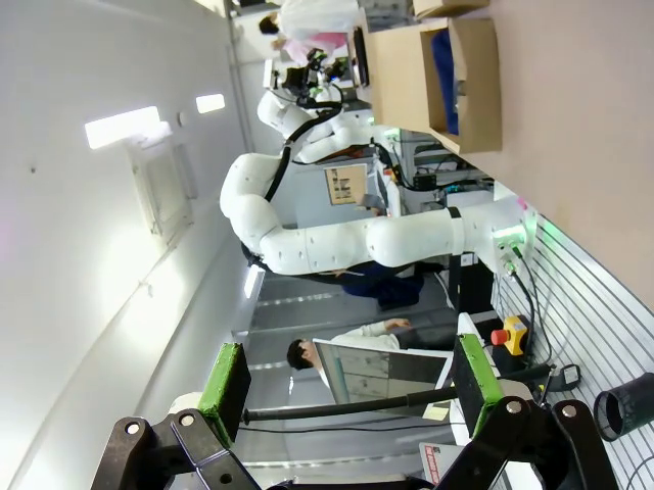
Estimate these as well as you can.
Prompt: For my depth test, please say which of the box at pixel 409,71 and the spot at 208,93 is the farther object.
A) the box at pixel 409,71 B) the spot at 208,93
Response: B) the spot at 208,93

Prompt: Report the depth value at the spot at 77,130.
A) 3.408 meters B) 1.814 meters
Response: B) 1.814 meters

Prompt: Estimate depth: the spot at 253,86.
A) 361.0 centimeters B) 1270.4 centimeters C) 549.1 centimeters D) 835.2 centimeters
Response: C) 549.1 centimeters

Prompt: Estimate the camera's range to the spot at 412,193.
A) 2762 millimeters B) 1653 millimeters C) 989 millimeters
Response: A) 2762 millimeters

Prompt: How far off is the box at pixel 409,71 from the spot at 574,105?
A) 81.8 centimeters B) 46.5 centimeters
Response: B) 46.5 centimeters

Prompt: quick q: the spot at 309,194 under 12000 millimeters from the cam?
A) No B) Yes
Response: B) Yes

